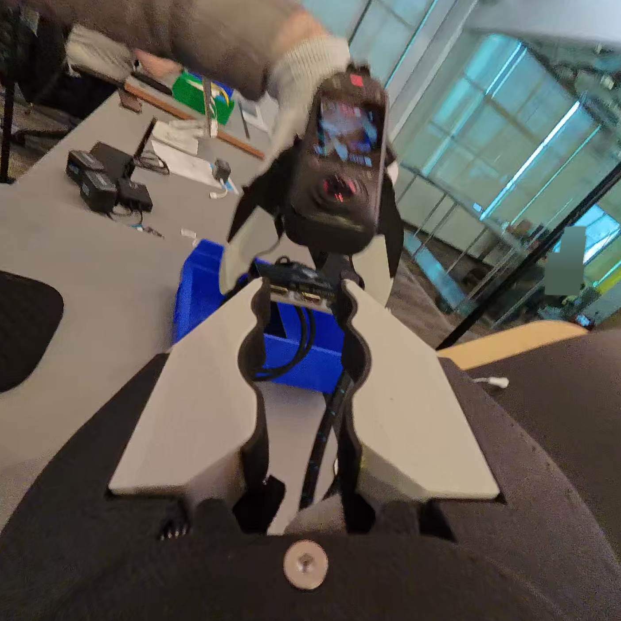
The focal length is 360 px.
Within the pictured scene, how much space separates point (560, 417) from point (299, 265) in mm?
338

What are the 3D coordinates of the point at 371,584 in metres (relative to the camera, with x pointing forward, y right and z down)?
(0.047, 0.008, 0.037)

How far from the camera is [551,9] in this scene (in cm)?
340.9

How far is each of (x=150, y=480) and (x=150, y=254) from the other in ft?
2.222

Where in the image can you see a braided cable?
(332, 414)

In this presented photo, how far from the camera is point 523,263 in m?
1.707

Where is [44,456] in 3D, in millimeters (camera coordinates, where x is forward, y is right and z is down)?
(336, -256, 141)

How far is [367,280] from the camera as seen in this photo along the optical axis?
281 millimetres

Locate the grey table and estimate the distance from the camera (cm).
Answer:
[63,239], 57.9 cm

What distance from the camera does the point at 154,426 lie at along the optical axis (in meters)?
0.073

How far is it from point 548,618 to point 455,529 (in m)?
0.015

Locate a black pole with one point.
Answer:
(569, 216)

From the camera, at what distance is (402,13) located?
4.550 meters

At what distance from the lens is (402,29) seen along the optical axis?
4649 millimetres

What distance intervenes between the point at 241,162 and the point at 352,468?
1.771 metres

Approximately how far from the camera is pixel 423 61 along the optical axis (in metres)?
4.770

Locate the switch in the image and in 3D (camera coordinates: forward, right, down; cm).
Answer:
(295, 280), at (29.3, -1.2, -2.4)

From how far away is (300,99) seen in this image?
24.7cm
